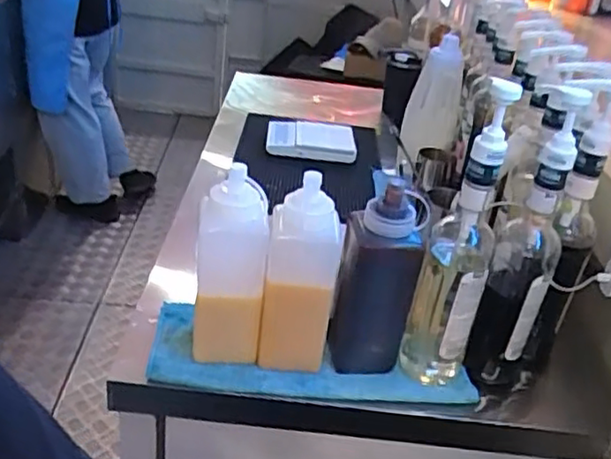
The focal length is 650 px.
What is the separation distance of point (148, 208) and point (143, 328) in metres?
0.758

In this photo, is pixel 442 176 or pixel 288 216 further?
pixel 442 176

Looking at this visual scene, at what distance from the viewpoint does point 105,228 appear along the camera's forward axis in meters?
2.406

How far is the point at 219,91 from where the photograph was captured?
272.7 cm

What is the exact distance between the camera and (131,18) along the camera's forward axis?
2421 mm

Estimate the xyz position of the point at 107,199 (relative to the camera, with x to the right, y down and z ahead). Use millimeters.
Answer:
(-765, -118, 2502)

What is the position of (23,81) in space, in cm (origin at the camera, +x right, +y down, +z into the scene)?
(-97.9, -51.3, 225.2)

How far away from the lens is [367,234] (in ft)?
2.354

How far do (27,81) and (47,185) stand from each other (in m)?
0.435

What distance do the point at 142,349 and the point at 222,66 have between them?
123.6 centimetres

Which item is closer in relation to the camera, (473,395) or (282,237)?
(282,237)

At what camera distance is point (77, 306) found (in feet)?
6.896

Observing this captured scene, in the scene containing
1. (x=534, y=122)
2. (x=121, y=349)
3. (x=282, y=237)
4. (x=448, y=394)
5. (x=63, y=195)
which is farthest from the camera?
(x=63, y=195)

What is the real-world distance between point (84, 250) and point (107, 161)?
0.339 metres

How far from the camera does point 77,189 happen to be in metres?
2.452

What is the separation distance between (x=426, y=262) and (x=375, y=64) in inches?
51.28

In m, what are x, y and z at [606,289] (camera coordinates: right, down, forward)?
(0.350, 0.070, 0.755)

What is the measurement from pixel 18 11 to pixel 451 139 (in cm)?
157.9

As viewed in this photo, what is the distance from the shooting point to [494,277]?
2.567 ft

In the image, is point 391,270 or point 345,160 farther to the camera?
point 345,160

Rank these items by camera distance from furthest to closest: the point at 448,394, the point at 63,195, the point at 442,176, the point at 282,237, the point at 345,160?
the point at 63,195
the point at 345,160
the point at 442,176
the point at 448,394
the point at 282,237

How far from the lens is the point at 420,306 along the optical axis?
2.615 feet

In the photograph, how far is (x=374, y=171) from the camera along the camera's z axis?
1251 mm
